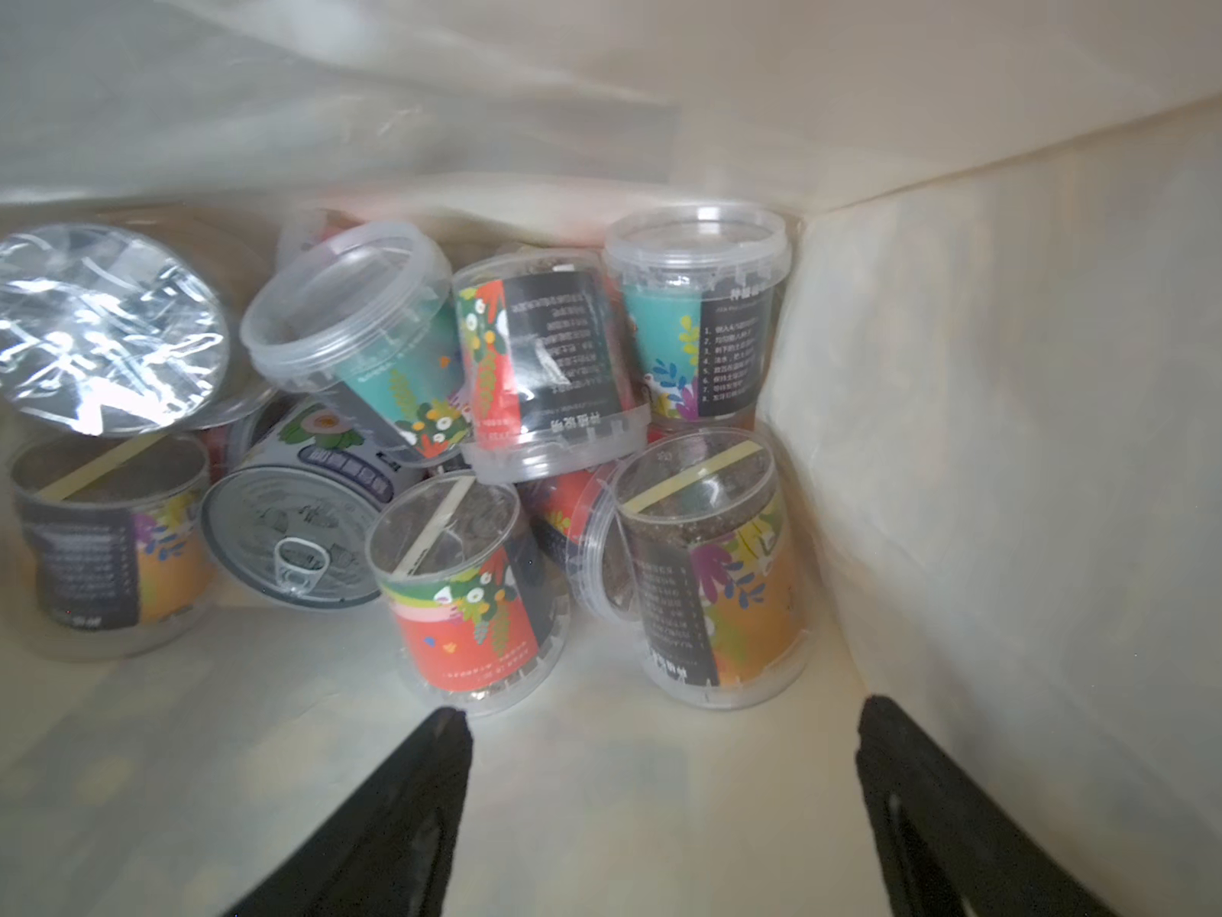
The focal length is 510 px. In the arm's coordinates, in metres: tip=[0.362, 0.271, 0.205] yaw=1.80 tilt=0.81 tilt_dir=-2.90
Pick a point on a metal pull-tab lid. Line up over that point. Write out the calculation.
Metal pull-tab lid: pixel (302, 562)
Spot straight below the gripper: (670, 689)
Error right in the picture ~ -0.151 m
Error up in the picture ~ 0.042 m
Picture right, in the arm's axes = (cos(yaw), sin(yaw)) = (cos(1.80), sin(1.80)) = (-0.227, 0.974)
Picture up, in the arm's axes = (-sin(yaw), cos(yaw)) = (-0.974, -0.227)
Move = error right * picture right + error up * picture up = -0.151 * (-0.227, 0.974) + 0.042 * (-0.974, -0.227) = (-0.007, -0.157) m
Target = tip + move = (0.362, 0.271) + (-0.007, -0.157) = (0.355, 0.114) m
Distance to move = sqrt((-0.007)**2 + (-0.157)**2) = 0.157 m
Already lined up (within 0.02 m)? 0.157 >= 0.02, so no
